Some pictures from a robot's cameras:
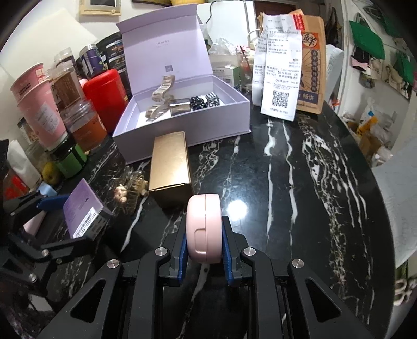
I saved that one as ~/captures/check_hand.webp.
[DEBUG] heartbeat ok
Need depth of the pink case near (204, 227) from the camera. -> 3.4 inches
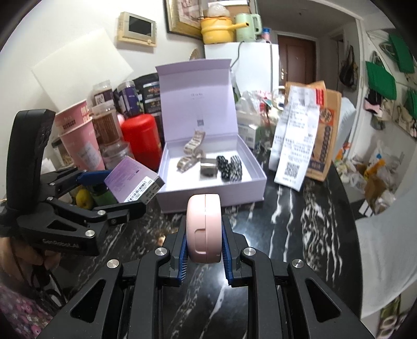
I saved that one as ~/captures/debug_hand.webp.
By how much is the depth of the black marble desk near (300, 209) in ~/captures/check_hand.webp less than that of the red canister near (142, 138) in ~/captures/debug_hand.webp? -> 8.8 inches
